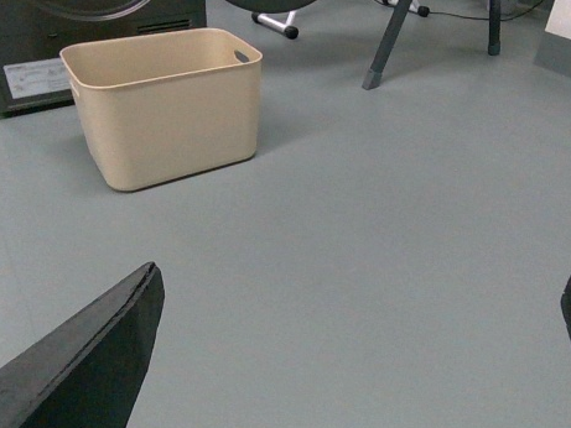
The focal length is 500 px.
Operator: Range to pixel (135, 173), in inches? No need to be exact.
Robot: Depth: 40 inches.
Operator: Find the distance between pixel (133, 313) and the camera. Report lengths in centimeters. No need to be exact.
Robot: It's about 9 centimeters away.
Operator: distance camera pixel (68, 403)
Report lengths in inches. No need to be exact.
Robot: Roughly 3 inches.
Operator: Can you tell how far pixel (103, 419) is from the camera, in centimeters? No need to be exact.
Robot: Around 8 centimeters.
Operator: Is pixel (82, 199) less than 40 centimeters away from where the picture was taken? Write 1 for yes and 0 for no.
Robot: 0
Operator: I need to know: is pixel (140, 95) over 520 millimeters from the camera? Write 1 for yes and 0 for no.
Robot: 1
